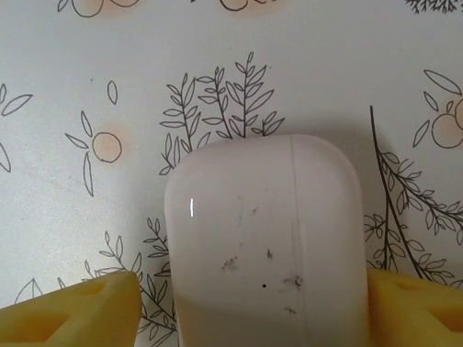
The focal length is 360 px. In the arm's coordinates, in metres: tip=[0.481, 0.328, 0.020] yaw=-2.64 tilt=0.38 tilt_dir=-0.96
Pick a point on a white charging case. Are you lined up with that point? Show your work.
White charging case: pixel (265, 251)
Spot straight below the gripper: (249, 286)
Error right in the picture ~ 0.005 m
Error up in the picture ~ 0.015 m
Picture right, in the arm's axes = (cos(yaw), sin(yaw)) = (cos(-2.64), sin(-2.64)) = (-0.877, -0.481)
Picture up, in the arm's axes = (-sin(yaw), cos(yaw)) = (0.481, -0.877)
Move = error right * picture right + error up * picture up = 0.005 * (-0.877, -0.481) + 0.015 * (0.481, -0.877) = (0.003, -0.016) m
Target = tip + move = (0.481, 0.328) + (0.003, -0.016) = (0.484, 0.312) m
Distance to move = sqrt(0.003**2 + (-0.016)**2) = 0.016 m
Lined up (within 0.02 m)? 0.016 < 0.02, so yes
